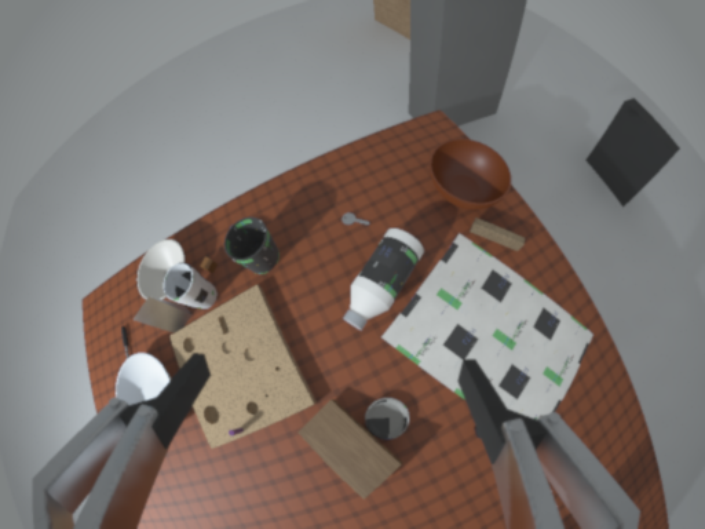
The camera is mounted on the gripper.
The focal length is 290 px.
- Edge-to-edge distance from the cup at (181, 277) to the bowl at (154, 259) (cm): 1.2
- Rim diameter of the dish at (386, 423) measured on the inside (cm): 5.6
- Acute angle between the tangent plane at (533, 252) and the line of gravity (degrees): 90
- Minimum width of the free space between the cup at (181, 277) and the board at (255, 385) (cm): 1.5
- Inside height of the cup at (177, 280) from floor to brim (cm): 7.6
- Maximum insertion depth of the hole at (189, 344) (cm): 1.1
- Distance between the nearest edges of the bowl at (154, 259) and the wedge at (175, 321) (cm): 1.9
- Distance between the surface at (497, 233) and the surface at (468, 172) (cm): 14.1
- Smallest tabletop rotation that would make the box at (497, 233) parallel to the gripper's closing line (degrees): 25
